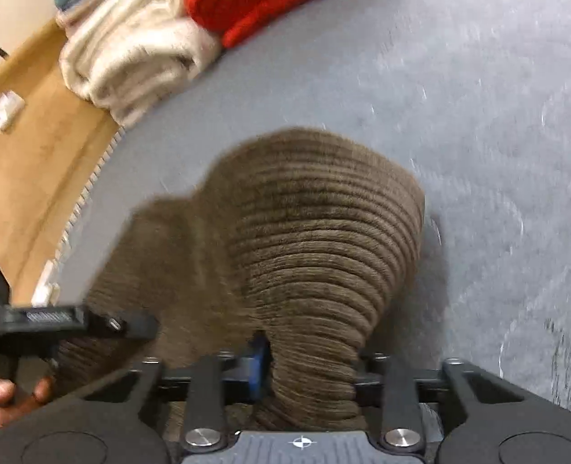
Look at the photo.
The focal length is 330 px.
The real-world distance between pixel 339,252 and pixel 431,241 is approximately 3.7 inches.
In this image, the depth of pixel 22,231 is roughly 33.1 inches.
In camera coordinates, pixel 431,241 has a depth of 7.5 inches.
From where the picture was taken, pixel 157,8 is about 28.4 inches away.
